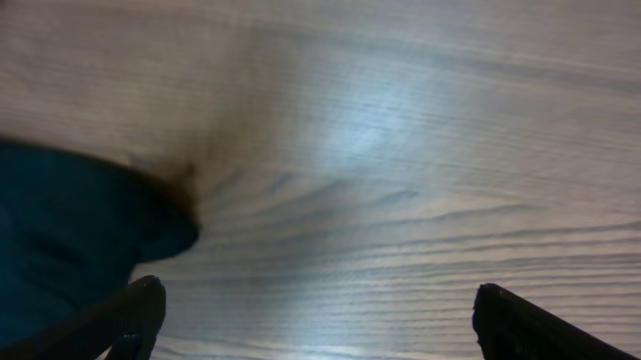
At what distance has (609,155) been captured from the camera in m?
0.224

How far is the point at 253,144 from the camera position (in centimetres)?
20.7

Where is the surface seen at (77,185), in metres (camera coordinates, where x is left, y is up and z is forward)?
(0.146, -0.003, 0.193)

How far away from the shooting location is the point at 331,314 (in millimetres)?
228

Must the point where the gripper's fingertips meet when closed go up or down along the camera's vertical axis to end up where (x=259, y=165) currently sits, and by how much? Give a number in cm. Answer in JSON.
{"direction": "up", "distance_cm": 4.4}

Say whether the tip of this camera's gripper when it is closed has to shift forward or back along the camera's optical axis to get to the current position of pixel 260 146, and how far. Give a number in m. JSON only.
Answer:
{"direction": "forward", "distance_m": 0.113}

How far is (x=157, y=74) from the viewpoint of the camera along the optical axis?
197 millimetres

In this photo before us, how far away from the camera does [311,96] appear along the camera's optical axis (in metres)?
0.205

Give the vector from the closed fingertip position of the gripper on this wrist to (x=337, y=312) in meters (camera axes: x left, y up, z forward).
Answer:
(-0.012, -0.059, 0.132)

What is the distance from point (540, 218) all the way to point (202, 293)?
24.0 cm

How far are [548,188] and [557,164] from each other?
1.7 centimetres

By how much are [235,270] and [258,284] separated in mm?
18

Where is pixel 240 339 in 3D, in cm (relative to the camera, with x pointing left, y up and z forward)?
(5.7, -11.1, 22.6)

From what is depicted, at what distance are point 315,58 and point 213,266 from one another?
5.95 inches

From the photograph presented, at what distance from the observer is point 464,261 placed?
228 mm

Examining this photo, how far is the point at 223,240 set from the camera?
21.5 centimetres

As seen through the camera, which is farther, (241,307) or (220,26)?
(241,307)

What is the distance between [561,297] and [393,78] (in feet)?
0.665

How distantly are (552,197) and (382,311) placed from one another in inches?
5.66

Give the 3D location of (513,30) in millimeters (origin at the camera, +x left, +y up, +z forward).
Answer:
(-123, 97, 207)

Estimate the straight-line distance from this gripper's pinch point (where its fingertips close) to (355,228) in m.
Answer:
0.127

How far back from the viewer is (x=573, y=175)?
8.82 inches

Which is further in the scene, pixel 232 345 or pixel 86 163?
pixel 232 345

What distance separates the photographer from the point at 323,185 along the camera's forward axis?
0.214m
